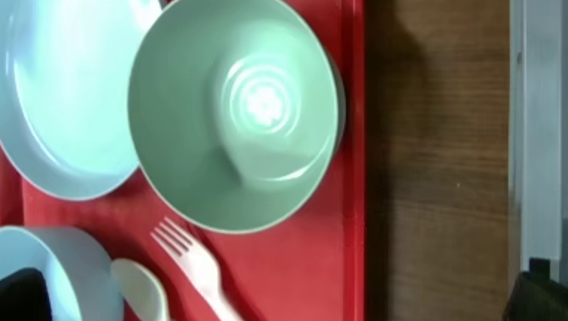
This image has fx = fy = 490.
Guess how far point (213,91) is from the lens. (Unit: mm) I'd estimate 282 mm.
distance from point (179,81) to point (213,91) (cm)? Straight line: 2.2 cm.
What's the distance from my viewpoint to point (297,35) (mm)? 245 mm or so.
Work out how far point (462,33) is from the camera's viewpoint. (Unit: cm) Estimated at 22.1 cm.
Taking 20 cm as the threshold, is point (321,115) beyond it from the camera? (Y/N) Y.
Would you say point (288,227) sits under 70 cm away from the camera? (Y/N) Y.
